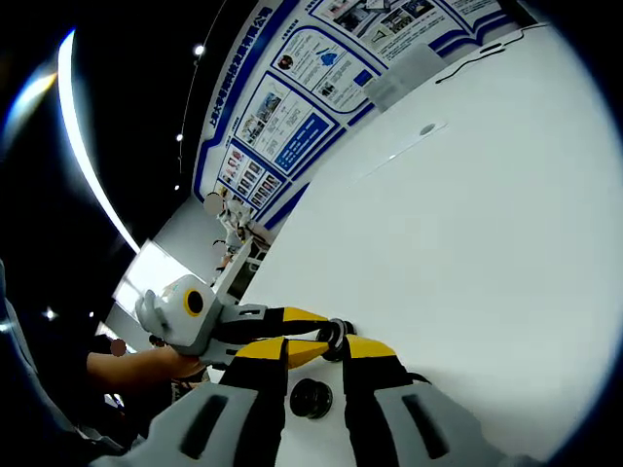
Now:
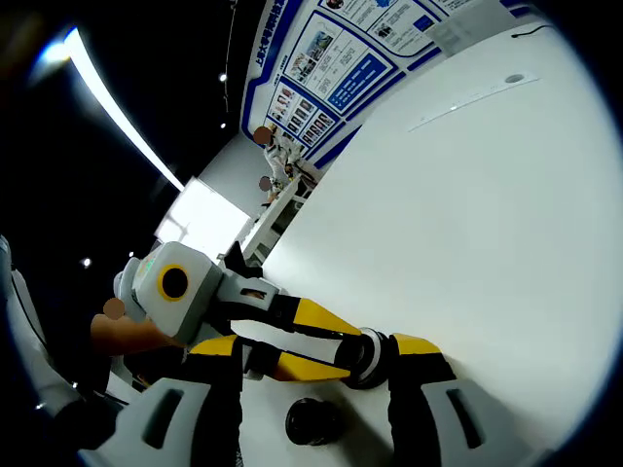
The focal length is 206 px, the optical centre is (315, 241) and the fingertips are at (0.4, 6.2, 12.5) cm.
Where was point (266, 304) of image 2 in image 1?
[261, 316]
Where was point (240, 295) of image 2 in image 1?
[239, 315]
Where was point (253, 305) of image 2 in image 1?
[252, 318]
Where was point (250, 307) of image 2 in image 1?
[250, 321]
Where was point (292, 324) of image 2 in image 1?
[282, 323]
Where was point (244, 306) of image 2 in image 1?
[245, 321]
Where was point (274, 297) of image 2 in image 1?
[266, 311]
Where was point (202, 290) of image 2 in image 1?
[211, 312]
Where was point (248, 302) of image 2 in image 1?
[247, 318]
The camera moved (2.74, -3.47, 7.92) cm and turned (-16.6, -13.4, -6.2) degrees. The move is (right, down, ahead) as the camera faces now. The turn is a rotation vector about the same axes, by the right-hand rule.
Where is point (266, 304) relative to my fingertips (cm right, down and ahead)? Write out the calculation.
Match in image 1: (261, 316)
Lens distortion: small
Without the rotation = (261, 316) rotated by (16.6, 13.4, 6.2) degrees = (308, 249)
Shift in y = 249 - 304 = -55 px
Pixels from centre = 249 - 241 = 8 px
Depth = (focal length × move down - pixels from centre × move ahead) / shift = (206 × (-3.47) - 8 × 7.92) / (-55) = (-714.82 - 63.36) / (-55) = -778.18 / (-55) = 14.1 cm
Right of the camera ≈ -3.6 cm
Down from the camera ≈ 4.5 cm
From the fingertips = (right, down, depth) - fingertips = (-3.6, 4.5, 14.1) - (0.4, 6.2, 12.5) = (-4.0, -1.7, 1.6) cm
Between the fingers? no
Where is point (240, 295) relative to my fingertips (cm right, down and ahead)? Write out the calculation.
Match in image 1: (239, 315)
Lens distortion: small
Without the rotation = (239, 315) rotated by (16.6, 13.4, 6.2) degrees = (289, 245)
Shift in y = 245 - 295 = -50 px
Pixels from centre = 245 - 241 = 4 px
Depth = (focal length × move down - pixels from centre × move ahead) / shift = (206 × (-3.47) - 4 × 7.92) / (-50) = (-714.82 - 31.68) / (-50) = -746.5 / (-50) = 14.9 cm
Right of the camera ≈ -5.8 cm
Down from the camera ≈ 4.2 cm
From the fingertips = (right, down, depth) - fingertips = (-5.8, 4.2, 14.9) - (0.4, 6.2, 12.5) = (-6.2, -2.0, 2.4) cm
Between the fingers? no
